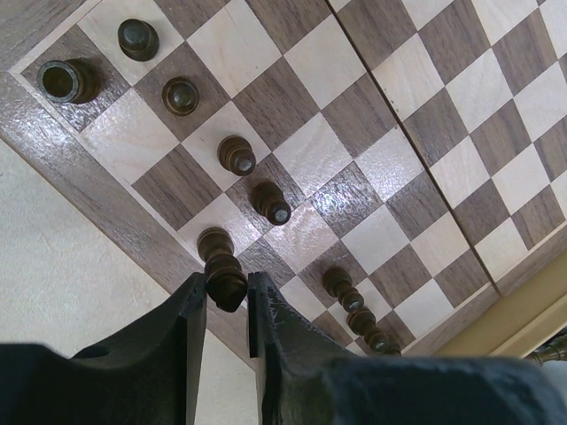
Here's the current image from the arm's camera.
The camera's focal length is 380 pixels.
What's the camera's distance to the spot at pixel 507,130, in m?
0.21 metres
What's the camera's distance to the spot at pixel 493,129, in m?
0.21 metres
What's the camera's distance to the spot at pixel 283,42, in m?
0.17 metres
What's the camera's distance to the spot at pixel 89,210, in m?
0.17 metres
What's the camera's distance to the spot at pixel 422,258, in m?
0.22 metres
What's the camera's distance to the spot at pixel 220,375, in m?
0.24 metres
